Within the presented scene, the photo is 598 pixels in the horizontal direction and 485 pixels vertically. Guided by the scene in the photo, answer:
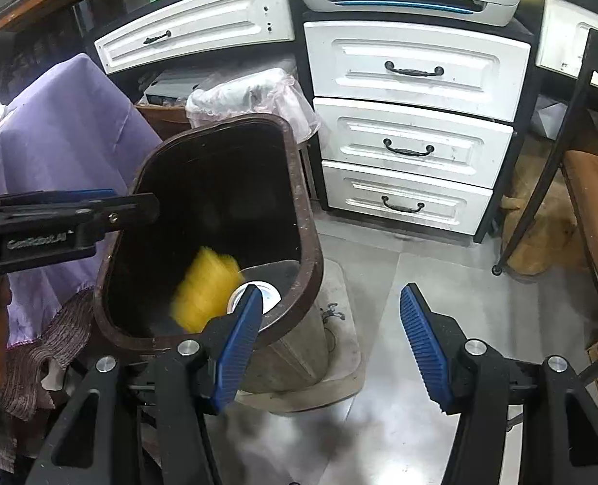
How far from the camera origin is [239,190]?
443 mm

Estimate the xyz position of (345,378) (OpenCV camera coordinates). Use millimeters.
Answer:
(73, 232, 464)

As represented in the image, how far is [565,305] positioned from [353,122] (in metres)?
0.781

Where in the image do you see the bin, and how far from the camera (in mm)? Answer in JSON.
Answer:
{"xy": [312, 251], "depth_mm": 216}

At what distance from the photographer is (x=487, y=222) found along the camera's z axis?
66.3cm

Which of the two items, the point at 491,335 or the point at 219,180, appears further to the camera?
the point at 491,335

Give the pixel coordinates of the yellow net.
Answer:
(206,289)

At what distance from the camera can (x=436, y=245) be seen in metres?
0.801

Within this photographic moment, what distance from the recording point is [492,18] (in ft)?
0.983

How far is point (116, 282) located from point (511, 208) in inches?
32.01

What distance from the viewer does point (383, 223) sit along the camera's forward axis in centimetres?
88.6

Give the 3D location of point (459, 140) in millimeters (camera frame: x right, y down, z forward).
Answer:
(327, -205, 521)

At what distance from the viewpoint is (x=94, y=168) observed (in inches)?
11.49

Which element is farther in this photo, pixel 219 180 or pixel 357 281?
pixel 357 281

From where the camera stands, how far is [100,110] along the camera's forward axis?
32.1 cm

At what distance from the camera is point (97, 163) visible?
303mm

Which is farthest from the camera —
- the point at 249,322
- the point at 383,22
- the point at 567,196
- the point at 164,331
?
the point at 567,196

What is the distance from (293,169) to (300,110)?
1.270ft

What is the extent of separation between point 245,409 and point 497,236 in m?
0.856
